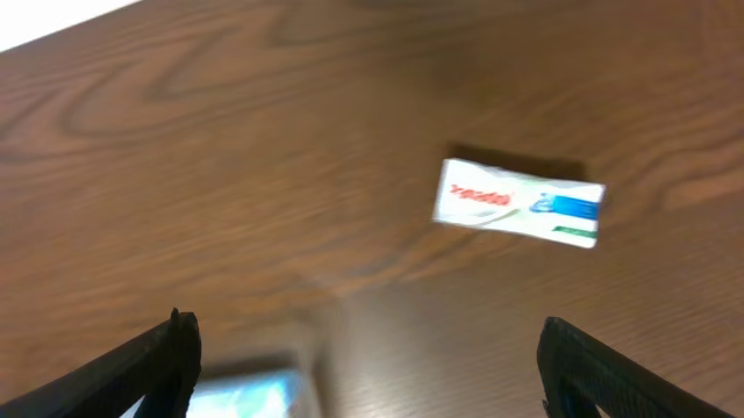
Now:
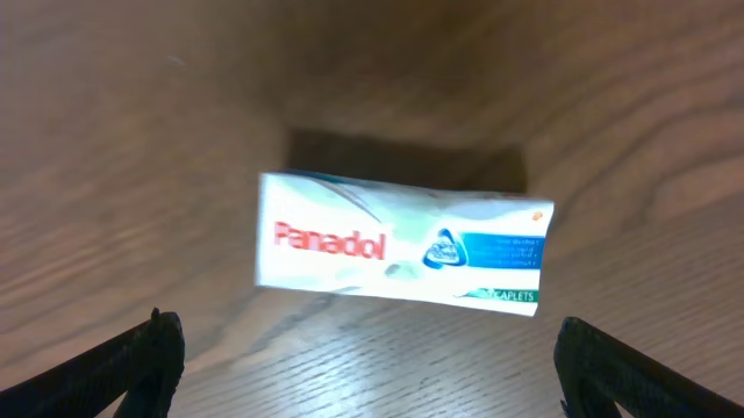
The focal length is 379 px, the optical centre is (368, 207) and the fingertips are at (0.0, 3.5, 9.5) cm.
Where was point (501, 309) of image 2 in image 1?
[574, 241]
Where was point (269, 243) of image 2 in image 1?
[445, 195]
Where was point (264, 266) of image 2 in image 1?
[441, 207]
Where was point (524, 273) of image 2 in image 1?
[587, 221]
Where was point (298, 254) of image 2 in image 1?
[461, 201]
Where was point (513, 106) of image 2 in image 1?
[580, 139]
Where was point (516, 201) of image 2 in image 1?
[583, 182]
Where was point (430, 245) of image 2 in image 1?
[535, 200]
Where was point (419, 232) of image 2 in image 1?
[529, 193]
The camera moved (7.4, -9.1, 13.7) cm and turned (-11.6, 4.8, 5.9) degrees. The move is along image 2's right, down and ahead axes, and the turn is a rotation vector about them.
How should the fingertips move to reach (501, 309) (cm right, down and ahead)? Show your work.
In image 1: (574, 241)
Lens distortion: small
Without the rotation = (574, 241) rotated by (11.6, -4.8, -5.9) degrees = (534, 145)
Shift in y = 145 - 309 = -164 px
Pixels from centre = 145 - 207 = -62 px
Depth = (focal length * move down - pixels from centre * move ahead) / shift = (379 * (-9.1) - (-62) * 13.7) / (-164) = (-3448.9 - (-849.4)) / (-164) = -2599.5 / (-164) = 15.9 cm
Right of the camera = (x - centre x) * depth / focal length = (501 - 368) * 15.9 / 379 = 5.6 cm
Down from the camera = (y - centre y) * depth / focal length = (309 - 207) * 15.9 / 379 = 4.3 cm
Offset = (right, down, depth) - fingertips = (5.6, 4.3, 15.9) - (0.0, 3.5, 9.5) = (5.6, 0.8, 6.4) cm
Is that point where the fingertips would close? no
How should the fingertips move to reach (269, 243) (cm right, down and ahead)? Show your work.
In image 1: (445, 195)
Lens distortion: small
Without the rotation = (445, 195) rotated by (11.6, -4.8, -5.9) degrees = (408, 111)
Shift in x = 408 - 269 = 139 px
Pixels from centre = 408 - 368 = 40 px
Depth = (focal length * move right - pixels from centre * move ahead) / shift = (379 * 7.4 - 40 * 13.7) / 139 = (2804.6 - 548) / 139 = 2256.6 / 139 = 16.2 cm
Right of the camera = (x - centre x) * depth / focal length = (269 - 368) * 16.2 / 379 = -4.2 cm
Down from the camera = (y - centre y) * depth / focal length = (243 - 207) * 16.2 / 379 = 1.5 cm
Offset = (right, down, depth) - fingertips = (-4.2, 1.5, 16.2) - (0.0, 3.5, 9.5) = (-4.2, -2.0, 6.7) cm
Is that point where the fingertips would close? no
